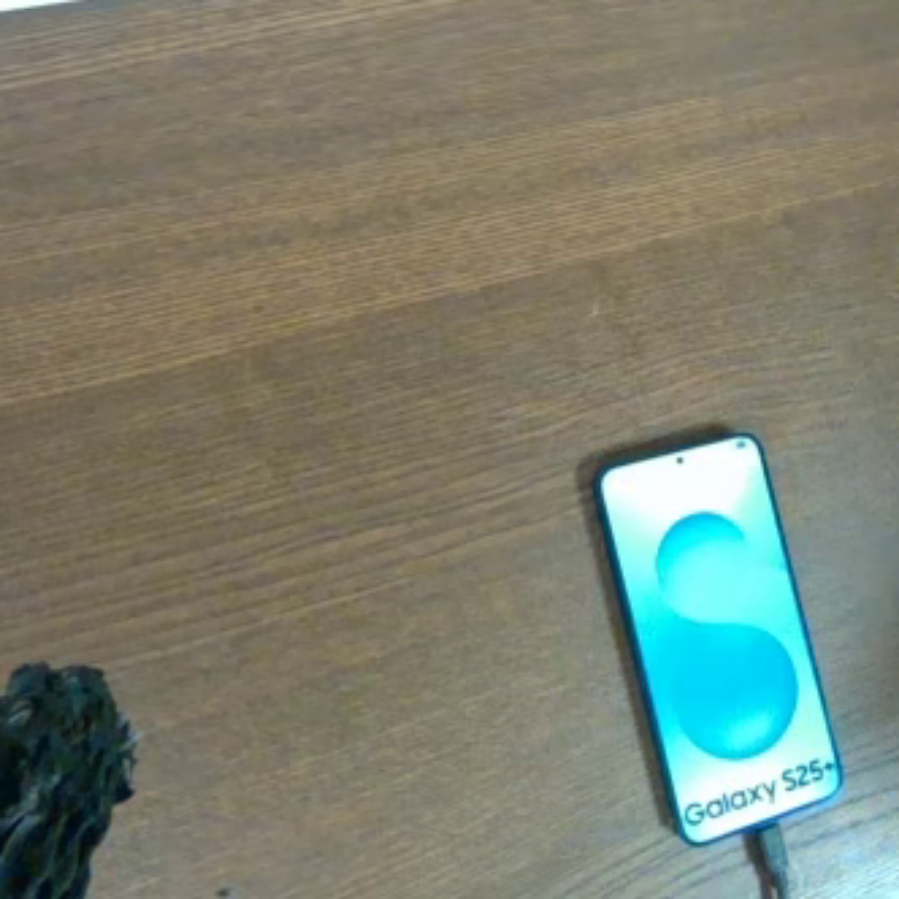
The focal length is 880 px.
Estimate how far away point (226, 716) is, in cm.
32.4
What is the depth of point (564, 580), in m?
0.361
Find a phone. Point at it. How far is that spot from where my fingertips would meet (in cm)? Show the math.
Where the fingertips would meet: at (542, 724), depth ≈ 9.5 cm
Phone: at (686, 502), depth ≈ 36.7 cm
Forward = object depth - fingertip depth = 36.7 - 9.5 = 27.2 cm
Right of the fingertips ≈ 5.7 cm
Down from the fingertips ≈ 0.3 cm
Straight-line distance = √(forward² + right² + down²) = √(27.2² + 5.7² + 0.3²) = 27.8 cm
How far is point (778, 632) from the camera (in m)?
0.370
